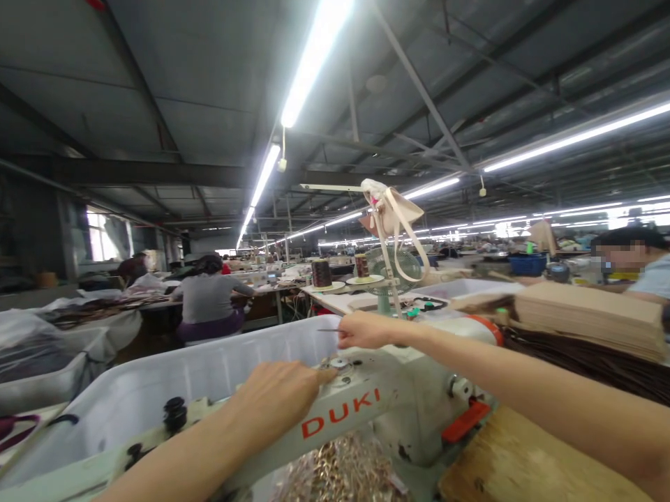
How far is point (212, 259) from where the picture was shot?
196.1 centimetres

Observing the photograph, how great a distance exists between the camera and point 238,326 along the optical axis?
1.932m

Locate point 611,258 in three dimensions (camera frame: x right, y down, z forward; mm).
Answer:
(1530, 55, 1021)

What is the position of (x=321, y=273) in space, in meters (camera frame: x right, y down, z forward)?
(-0.036, 0.093, 0.670)

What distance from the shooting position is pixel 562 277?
115.0 centimetres

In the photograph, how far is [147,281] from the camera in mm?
2614

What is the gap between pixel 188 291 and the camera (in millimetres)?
1722

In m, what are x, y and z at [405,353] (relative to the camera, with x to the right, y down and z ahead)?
(0.115, 0.221, 0.340)

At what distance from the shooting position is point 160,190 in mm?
6938

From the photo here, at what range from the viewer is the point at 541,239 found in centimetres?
161.5

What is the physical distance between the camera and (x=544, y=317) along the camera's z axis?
0.719 metres

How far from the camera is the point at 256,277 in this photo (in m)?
2.398
